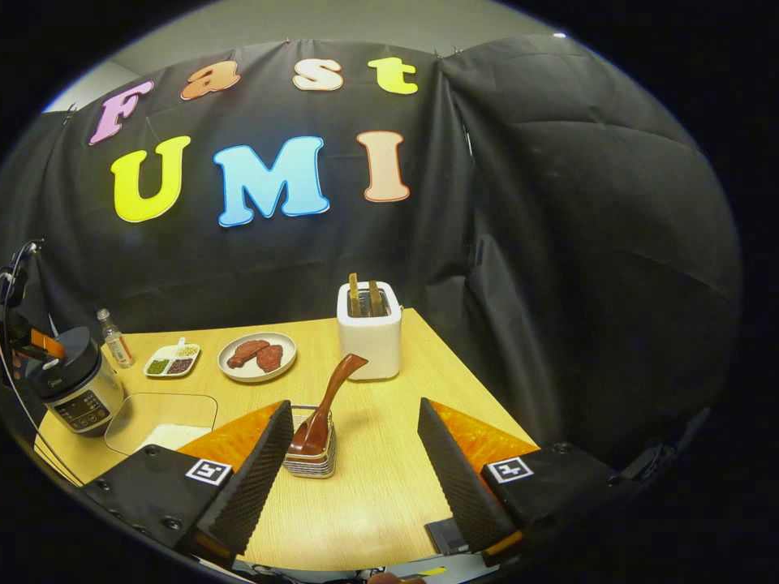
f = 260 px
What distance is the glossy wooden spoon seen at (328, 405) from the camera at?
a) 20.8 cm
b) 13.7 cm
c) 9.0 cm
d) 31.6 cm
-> d)
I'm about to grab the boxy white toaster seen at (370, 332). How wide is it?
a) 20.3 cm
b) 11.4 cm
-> b)
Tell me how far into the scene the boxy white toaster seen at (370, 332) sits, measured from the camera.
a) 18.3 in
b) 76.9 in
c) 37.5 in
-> a)
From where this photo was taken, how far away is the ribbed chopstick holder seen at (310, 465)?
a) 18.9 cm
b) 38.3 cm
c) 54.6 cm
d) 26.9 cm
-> d)
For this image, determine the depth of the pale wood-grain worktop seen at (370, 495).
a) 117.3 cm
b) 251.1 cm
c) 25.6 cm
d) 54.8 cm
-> c)
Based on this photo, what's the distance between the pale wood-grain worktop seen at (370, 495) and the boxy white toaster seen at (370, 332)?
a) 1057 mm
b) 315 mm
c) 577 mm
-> b)
